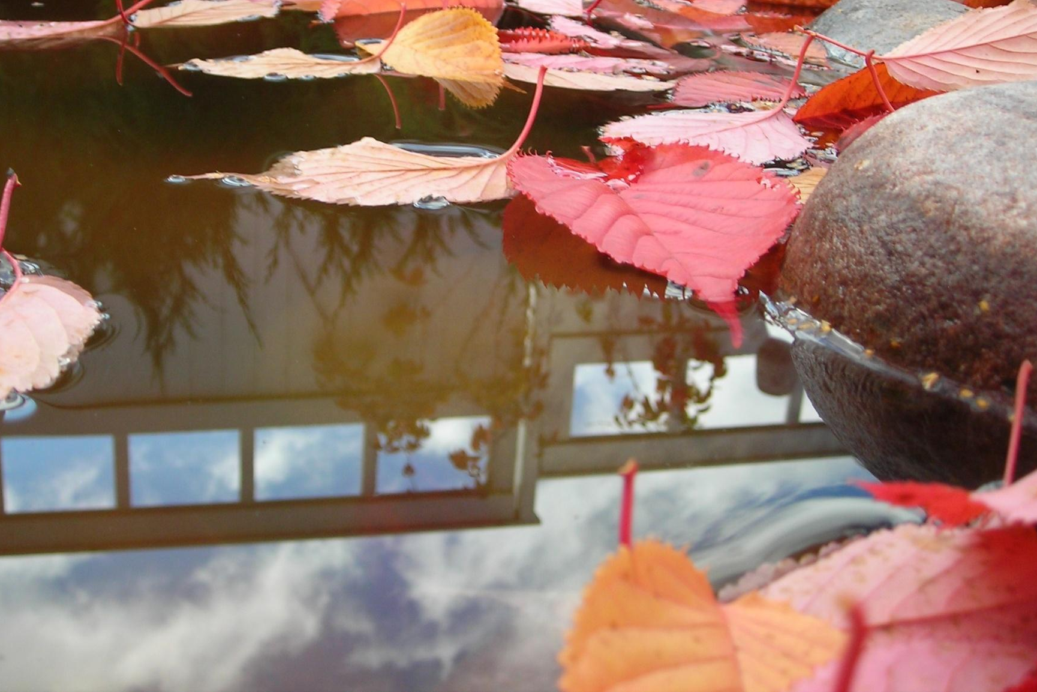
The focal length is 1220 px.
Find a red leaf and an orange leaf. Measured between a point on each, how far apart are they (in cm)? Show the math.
Red leaf: at (667, 212), depth ≈ 28.1 cm
Orange leaf: at (856, 99), depth ≈ 36.2 cm
Offset across the image ≈ 7.7 cm
Depth offset = 36.2 − 28.1 = 8.1 cm
Distance = √(offset across the image² + depth offset²) = √(7.7² + 8.1²) = 11.2 cm
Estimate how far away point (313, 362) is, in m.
0.258
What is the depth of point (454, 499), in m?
0.224
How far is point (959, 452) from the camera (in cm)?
23.5
